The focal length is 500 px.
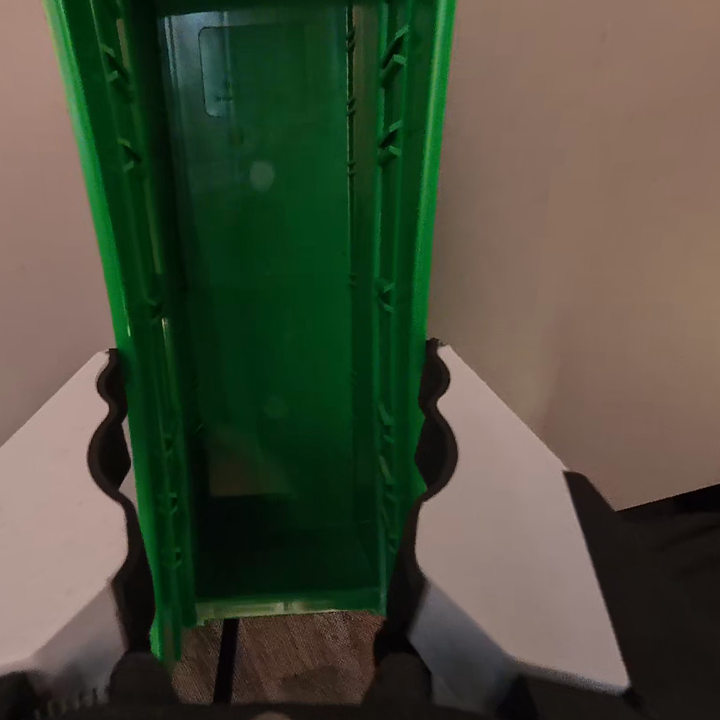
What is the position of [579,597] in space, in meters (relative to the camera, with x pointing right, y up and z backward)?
(0.028, -0.032, -0.071)

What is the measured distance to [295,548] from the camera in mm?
222

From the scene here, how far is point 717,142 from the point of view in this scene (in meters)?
0.340

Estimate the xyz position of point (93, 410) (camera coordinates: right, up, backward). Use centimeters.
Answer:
(-5.5, -1.0, -9.4)

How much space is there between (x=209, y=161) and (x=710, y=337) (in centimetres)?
33.8

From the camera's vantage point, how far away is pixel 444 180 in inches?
12.52

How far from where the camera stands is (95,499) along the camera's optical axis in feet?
0.243

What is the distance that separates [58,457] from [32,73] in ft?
0.927

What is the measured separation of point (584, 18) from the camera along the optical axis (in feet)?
1.017

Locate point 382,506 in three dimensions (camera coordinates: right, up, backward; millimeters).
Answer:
(6, -57, -193)

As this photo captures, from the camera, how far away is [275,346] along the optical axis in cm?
22.1

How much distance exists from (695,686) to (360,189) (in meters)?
0.182

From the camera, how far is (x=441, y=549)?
75 mm

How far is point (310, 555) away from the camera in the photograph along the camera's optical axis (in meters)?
0.220

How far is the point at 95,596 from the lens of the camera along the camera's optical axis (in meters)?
0.059
